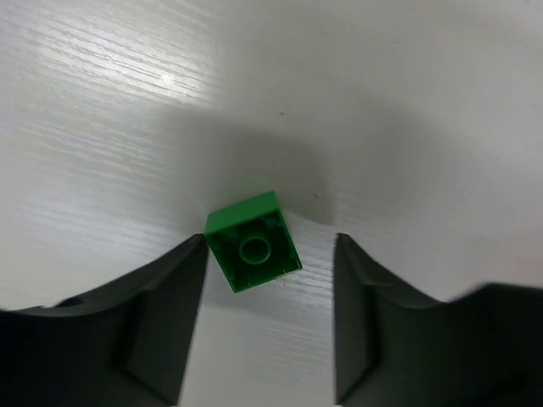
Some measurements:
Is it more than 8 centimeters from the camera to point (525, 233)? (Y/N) Y.
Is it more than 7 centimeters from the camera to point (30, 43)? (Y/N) Y.
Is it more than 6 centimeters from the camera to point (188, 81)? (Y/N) Y.
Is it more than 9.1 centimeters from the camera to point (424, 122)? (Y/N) Y.
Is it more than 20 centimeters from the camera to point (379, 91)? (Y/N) N.
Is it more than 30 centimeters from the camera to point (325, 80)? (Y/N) N.
